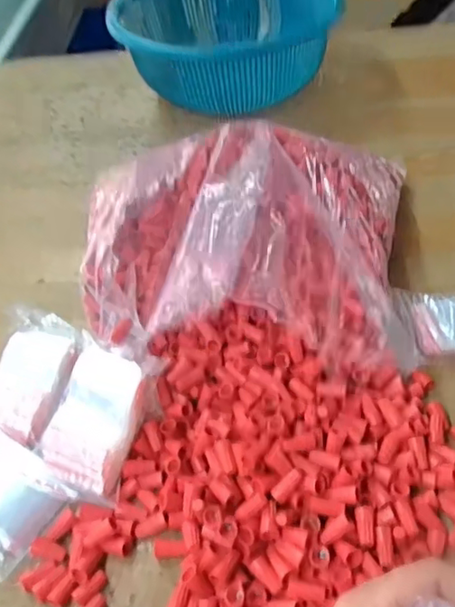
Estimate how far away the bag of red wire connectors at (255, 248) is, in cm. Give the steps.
Edges: (86, 243), (393, 243)
Physical size: about 26.5 cm
Size in pixels = 393 - 86 = 307 px
Focal length: about 600 px
Depth = focal length * physical size / size in pixels = 600 * 26.5 / 307 = 51.8 cm
